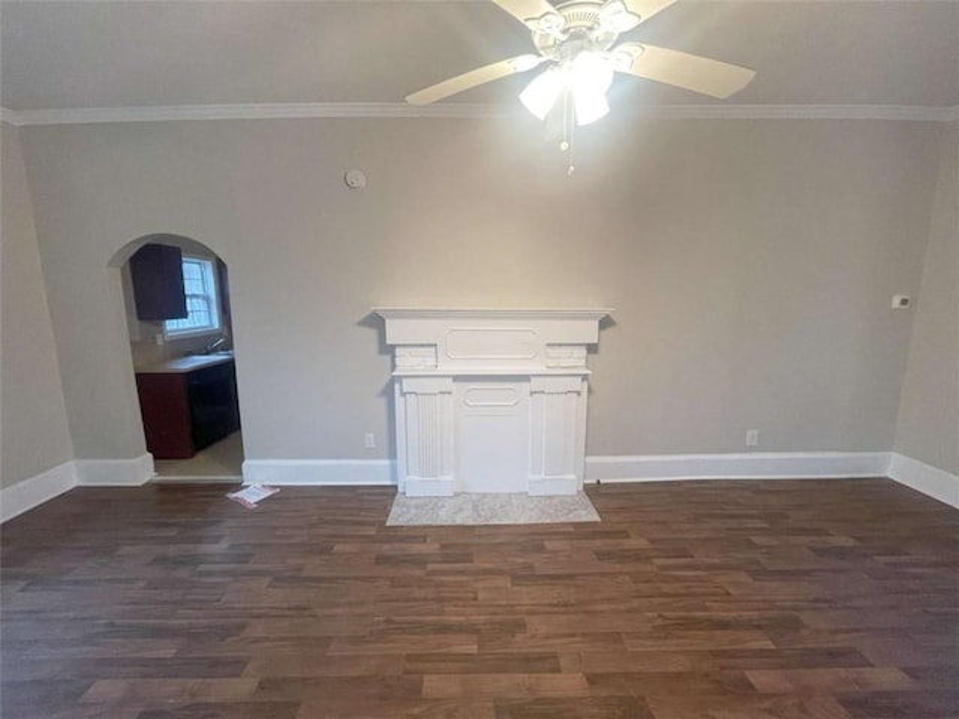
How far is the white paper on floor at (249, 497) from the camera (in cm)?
321.7
